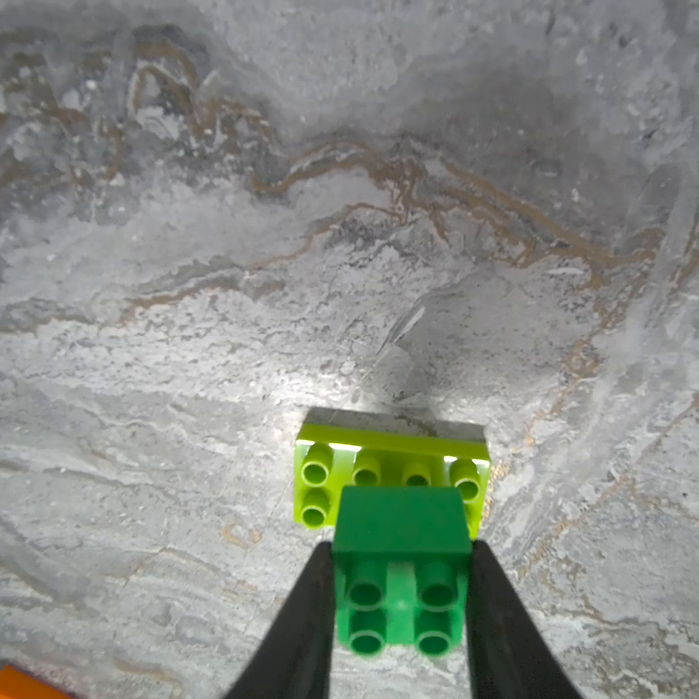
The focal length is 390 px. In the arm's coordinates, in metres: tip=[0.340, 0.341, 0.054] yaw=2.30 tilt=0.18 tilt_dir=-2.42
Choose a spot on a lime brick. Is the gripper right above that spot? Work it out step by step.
Lime brick: at (383, 450)
Where the gripper would land: (407, 565)
Error right in the picture: about -0.008 m
Error up in the picture: about 0.009 m
Picture right, in the arm's axes = (cos(yaw), sin(yaw)) = (cos(2.30), sin(2.30)) = (-0.666, 0.746)
Picture up, in the arm's axes = (-sin(yaw), cos(yaw)) = (-0.746, -0.666)
Move = error right * picture right + error up * picture up = -0.008 * (-0.666, 0.746) + 0.009 * (-0.746, -0.666) = (-0.001, -0.012) m
Target = tip + move = (0.340, 0.341) + (-0.001, -0.012) = (0.339, 0.329) m
Length of the move = sqrt((-0.001)^2 + (-0.012)^2) = 0.012 m
Lined up (within 0.02 m)? 0.012 < 0.02, so yes
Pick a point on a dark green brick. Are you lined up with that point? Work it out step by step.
Dark green brick: at (402, 520)
Where the gripper would land: (407, 565)
Error right in the picture: about -0.001 m
Error up in the picture: about 0.013 m
Picture right, in the arm's axes = (cos(yaw), sin(yaw)) = (cos(2.30), sin(2.30)) = (-0.666, 0.746)
Picture up, in the arm's axes = (-sin(yaw), cos(yaw)) = (-0.746, -0.666)
Move = error right * picture right + error up * picture up = -0.001 * (-0.666, 0.746) + 0.013 * (-0.746, -0.666) = (-0.009, -0.009) m
Target = tip + move = (0.340, 0.341) + (-0.009, -0.009) = (0.331, 0.332) m
Length of the move = sqrt((-0.009)^2 + (-0.009)^2) = 0.013 m
Lined up (within 0.02 m)? 0.013 < 0.02, so yes
